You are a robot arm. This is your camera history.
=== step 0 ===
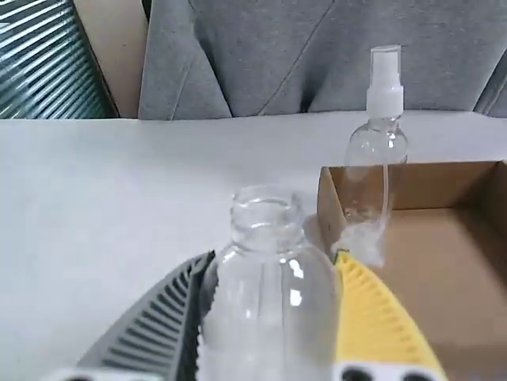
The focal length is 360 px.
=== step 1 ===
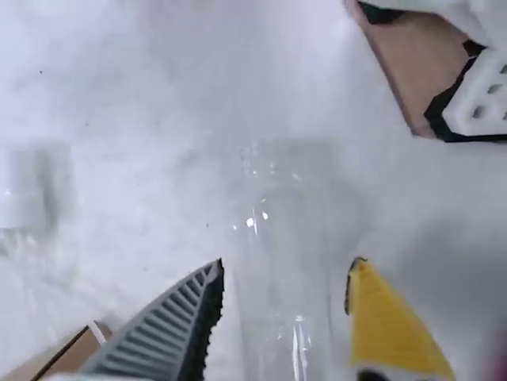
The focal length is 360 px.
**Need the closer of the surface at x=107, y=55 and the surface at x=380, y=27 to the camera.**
the surface at x=380, y=27

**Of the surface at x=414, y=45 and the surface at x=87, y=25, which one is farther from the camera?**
the surface at x=87, y=25

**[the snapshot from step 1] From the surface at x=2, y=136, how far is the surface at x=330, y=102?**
16.8 centimetres

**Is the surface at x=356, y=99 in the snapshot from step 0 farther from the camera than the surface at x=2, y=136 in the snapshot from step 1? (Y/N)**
Y

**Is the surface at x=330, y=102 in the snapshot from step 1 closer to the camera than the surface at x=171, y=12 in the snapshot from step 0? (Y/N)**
Y

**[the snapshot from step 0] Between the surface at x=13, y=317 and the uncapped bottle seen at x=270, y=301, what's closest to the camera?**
the uncapped bottle seen at x=270, y=301

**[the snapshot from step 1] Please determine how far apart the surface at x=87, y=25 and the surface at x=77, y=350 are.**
15.4 centimetres

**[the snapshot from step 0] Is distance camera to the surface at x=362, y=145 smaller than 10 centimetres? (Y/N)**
N

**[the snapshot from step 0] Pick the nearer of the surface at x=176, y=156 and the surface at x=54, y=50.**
the surface at x=176, y=156

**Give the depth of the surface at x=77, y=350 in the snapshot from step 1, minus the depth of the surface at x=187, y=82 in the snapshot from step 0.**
-26.7 centimetres

